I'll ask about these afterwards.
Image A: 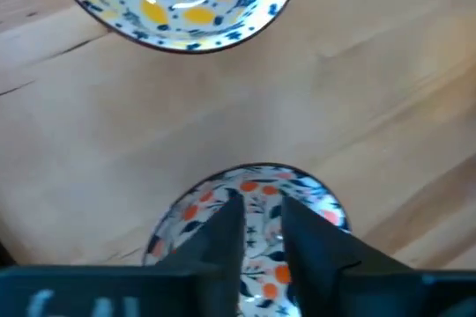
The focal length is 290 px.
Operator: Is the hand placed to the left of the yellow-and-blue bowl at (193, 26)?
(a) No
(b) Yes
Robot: (a) No
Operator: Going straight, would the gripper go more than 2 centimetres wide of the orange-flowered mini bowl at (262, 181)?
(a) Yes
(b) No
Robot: (b) No
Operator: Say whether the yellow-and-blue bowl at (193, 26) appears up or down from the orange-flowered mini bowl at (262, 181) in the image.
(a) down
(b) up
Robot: (b) up
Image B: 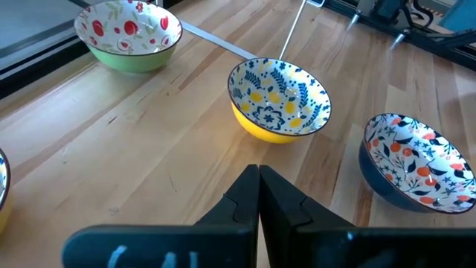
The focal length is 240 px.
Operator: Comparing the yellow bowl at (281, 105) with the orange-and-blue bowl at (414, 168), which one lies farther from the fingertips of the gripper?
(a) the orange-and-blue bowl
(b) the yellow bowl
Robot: (a) the orange-and-blue bowl
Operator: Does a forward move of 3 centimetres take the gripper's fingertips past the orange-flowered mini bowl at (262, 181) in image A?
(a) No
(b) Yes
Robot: (a) No
